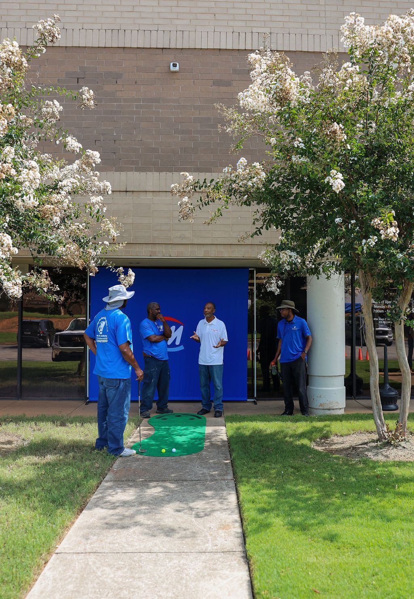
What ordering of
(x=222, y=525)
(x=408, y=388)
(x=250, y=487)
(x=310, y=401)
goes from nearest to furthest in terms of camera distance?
(x=222, y=525) < (x=250, y=487) < (x=408, y=388) < (x=310, y=401)

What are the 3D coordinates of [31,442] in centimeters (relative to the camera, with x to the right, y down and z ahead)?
(-226, 184, 674)

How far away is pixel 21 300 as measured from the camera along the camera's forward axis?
33.6 ft

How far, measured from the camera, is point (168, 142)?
9.28 m

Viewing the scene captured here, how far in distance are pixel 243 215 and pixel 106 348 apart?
13.8ft

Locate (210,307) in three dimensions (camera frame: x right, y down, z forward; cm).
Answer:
(6, 13, 882)

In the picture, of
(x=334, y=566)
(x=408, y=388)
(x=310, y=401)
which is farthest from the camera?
(x=310, y=401)

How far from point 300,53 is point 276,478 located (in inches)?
298

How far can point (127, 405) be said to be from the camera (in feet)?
20.1

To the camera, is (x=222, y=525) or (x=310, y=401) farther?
(x=310, y=401)

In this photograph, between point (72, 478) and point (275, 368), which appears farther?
point (275, 368)

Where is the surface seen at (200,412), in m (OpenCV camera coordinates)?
(-0.11, 1.87, 8.70)

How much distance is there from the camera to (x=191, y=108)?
30.5 ft

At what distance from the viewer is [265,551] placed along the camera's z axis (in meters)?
3.72

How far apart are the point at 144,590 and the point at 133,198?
6904 millimetres

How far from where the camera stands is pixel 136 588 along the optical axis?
3.31 meters

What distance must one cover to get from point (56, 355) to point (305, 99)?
6788mm

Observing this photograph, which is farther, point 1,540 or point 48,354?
point 48,354

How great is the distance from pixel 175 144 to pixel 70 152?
1873mm

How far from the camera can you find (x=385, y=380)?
351 inches

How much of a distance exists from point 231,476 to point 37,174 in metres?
3.65

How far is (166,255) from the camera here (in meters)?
9.15

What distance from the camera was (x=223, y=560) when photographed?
3.69 metres
